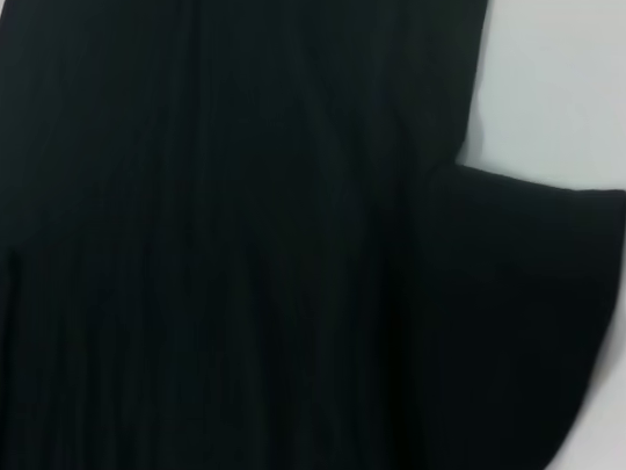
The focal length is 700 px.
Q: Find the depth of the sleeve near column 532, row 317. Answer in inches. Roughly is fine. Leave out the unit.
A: 11
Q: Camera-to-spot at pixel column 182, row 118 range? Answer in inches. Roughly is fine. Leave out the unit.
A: 18
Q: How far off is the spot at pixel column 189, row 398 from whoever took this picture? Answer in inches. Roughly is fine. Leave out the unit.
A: 14
